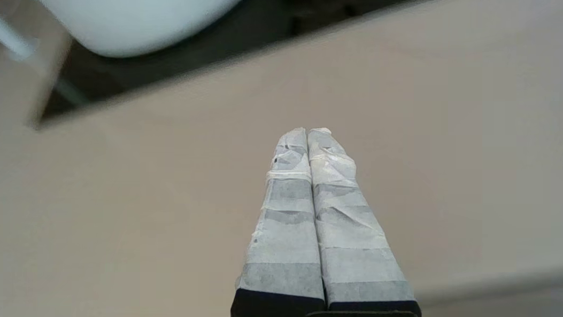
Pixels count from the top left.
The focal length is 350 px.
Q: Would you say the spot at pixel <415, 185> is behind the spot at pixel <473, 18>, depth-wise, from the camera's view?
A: Nope.
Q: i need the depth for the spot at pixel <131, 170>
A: About 350 millimetres.
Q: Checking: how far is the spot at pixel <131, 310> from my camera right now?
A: About 268 millimetres.
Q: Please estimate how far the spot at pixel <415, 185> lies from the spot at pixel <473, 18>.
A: About 178 millimetres.
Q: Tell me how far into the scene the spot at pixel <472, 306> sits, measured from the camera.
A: About 208 millimetres.
